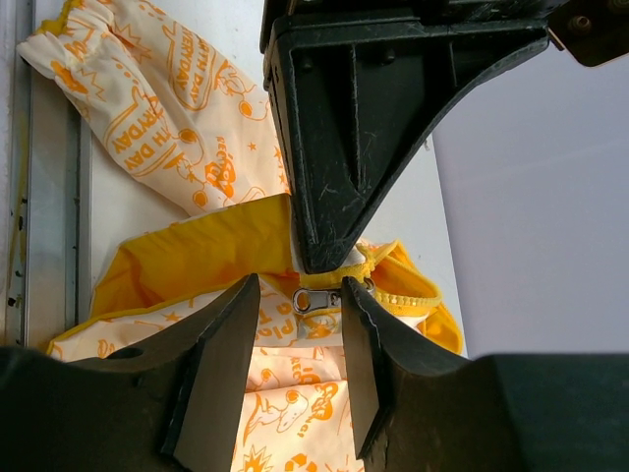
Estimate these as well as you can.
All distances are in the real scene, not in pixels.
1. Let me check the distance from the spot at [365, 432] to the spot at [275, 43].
The actual distance between the spot at [365, 432] and the spot at [275, 43] is close to 11 cm.
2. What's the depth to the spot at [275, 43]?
The spot at [275, 43] lies at roughly 12 cm from the camera.
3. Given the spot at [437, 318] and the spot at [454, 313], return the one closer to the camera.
Of the spot at [437, 318] and the spot at [454, 313], the shallower in depth is the spot at [437, 318].
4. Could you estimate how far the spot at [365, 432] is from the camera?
The distance between the lens and the spot at [365, 432] is 8 cm.
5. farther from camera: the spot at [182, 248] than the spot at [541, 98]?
No
